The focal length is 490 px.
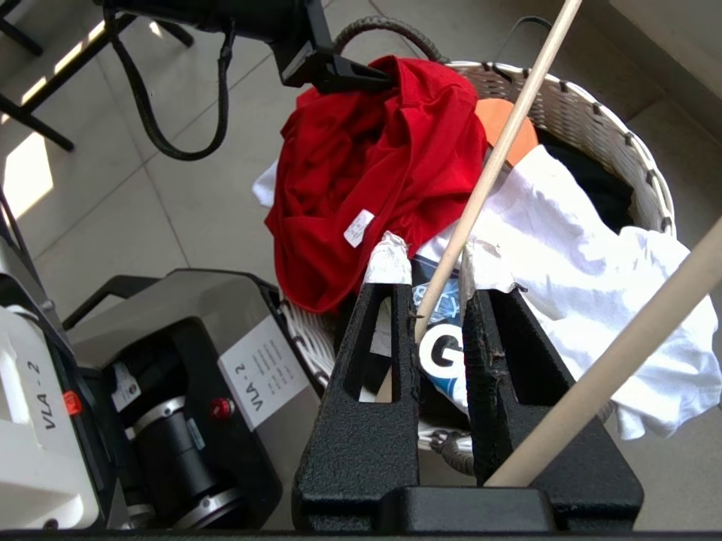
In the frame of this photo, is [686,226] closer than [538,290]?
No

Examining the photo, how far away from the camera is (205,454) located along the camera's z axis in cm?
60.8

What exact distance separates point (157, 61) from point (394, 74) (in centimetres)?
100.0

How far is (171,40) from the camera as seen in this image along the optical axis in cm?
119.4

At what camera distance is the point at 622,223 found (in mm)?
432

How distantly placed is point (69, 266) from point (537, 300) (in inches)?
43.85

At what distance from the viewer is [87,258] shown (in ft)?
3.724

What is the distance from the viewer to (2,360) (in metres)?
0.437

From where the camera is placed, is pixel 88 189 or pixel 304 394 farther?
pixel 88 189

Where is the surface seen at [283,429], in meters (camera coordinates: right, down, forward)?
(-0.086, 0.177, 0.553)

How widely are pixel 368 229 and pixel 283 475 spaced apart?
1.031ft

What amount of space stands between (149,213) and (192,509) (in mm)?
661

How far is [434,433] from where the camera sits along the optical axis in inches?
15.56

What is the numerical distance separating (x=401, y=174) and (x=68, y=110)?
4.041 ft

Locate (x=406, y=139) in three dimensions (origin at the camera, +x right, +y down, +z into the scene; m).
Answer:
(0.037, -0.106, 0.396)

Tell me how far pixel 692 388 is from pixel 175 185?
101.1 centimetres

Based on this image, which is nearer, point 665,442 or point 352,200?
point 352,200

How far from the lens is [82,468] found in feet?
1.439

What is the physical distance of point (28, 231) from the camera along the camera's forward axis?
1248mm

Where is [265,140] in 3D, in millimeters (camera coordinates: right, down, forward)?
(-191, -260, 999)

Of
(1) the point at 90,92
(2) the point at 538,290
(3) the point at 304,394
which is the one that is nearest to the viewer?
(2) the point at 538,290

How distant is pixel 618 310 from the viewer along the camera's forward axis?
1.109 ft

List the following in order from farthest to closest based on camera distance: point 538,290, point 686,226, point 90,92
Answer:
point 90,92 > point 686,226 > point 538,290
